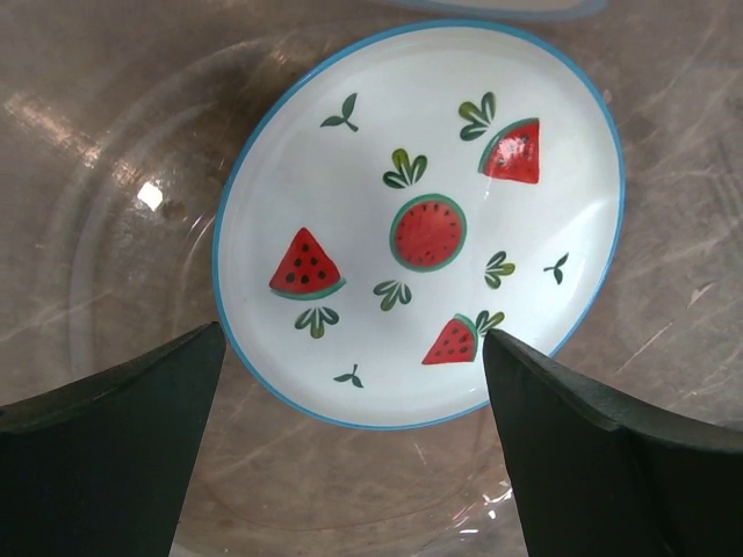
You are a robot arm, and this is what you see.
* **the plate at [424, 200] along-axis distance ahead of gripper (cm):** 8.5
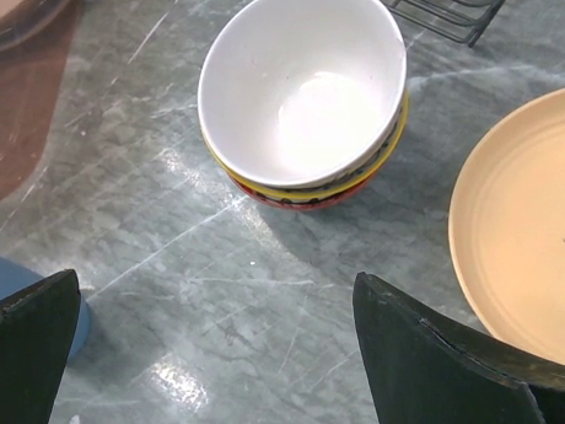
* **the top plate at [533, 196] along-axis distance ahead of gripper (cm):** 13.5
